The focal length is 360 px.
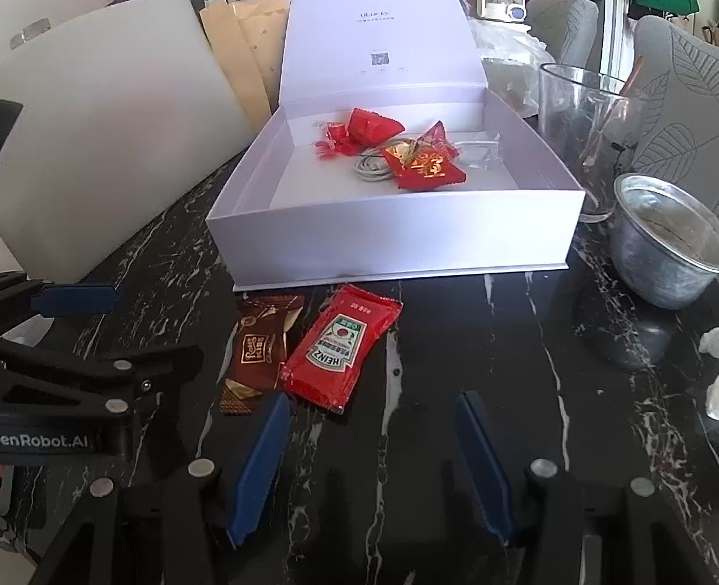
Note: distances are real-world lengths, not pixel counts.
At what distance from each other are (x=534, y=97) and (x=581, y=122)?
0.224 metres

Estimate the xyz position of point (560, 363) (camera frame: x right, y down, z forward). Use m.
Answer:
(0.106, 0.037, 0.165)

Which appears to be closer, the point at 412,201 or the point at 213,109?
the point at 412,201

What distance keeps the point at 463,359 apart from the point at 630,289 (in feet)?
0.435

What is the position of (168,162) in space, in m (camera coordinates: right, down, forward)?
(-0.207, -0.142, 0.331)

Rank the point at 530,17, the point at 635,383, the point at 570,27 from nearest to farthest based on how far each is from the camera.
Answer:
1. the point at 635,383
2. the point at 570,27
3. the point at 530,17

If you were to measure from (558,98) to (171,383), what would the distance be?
26.9cm

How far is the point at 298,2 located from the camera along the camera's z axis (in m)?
0.367

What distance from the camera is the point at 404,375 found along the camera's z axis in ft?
0.577

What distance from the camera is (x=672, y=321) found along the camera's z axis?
6.52 inches

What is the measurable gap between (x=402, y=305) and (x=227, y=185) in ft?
0.455

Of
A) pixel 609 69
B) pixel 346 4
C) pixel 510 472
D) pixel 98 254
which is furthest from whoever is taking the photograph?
pixel 609 69

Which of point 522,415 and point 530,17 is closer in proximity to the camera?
point 522,415

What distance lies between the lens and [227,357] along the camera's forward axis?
0.198 metres

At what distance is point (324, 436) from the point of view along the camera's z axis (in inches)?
6.26

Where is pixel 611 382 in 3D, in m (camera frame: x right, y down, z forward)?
(0.133, 0.047, 0.151)

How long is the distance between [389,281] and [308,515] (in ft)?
0.464

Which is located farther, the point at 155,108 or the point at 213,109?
the point at 213,109

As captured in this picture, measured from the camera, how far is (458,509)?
0.127 meters

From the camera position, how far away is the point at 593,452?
0.424 ft

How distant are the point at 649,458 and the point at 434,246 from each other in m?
0.168

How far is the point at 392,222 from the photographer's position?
0.191 metres

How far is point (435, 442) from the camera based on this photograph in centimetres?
15.0
